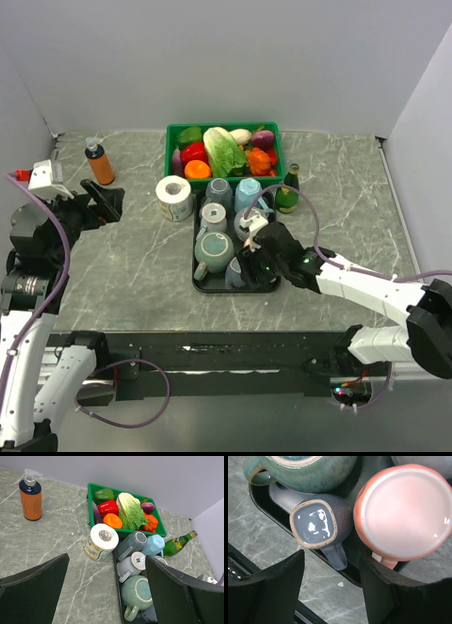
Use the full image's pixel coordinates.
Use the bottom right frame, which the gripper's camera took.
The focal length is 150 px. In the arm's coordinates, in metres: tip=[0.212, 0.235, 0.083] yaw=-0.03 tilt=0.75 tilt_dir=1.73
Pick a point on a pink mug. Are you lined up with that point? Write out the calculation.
Pink mug: at (405, 510)
Going straight down, the gripper lands at: (331, 553)
Offset right in the image ≈ 0.065 m
Offset up in the image ≈ 0.043 m
Image right, in the arm's axes = (cos(yaw), sin(yaw)) = (cos(-0.03), sin(-0.03)) = (1.000, -0.030)
Image up, in the arm's axes = (-sin(yaw), cos(yaw)) = (0.030, 1.000)
Move = offset right * image right + offset up * image up = 0.065 * (1.000, -0.030) + 0.043 * (0.030, 1.000) = (0.066, 0.041) m
Target = tip + move = (0.212, 0.235) + (0.066, 0.041) = (0.278, 0.276) m
Distance to move = sqrt(0.066^2 + 0.041^2) = 0.078 m
Lined up (within 0.02 m)? 0.078 >= 0.02, so no
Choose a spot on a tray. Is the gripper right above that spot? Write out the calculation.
Tray: at (262, 502)
Going straight down, the gripper lands at: (331, 553)
Offset right in the image ≈ -0.114 m
Offset up in the image ≈ 0.057 m
Image right, in the arm's axes = (cos(yaw), sin(yaw)) = (cos(-0.03), sin(-0.03)) = (1.000, -0.030)
Image up, in the arm's axes = (-sin(yaw), cos(yaw)) = (0.030, 1.000)
Move = offset right * image right + offset up * image up = -0.114 * (1.000, -0.030) + 0.057 * (0.030, 1.000) = (-0.112, 0.060) m
Target = tip + move = (0.212, 0.235) + (-0.112, 0.060) = (0.100, 0.295) m
Distance to move = sqrt((-0.112)^2 + 0.060^2) = 0.127 m
Lined up (within 0.02 m)? 0.127 >= 0.02, so no
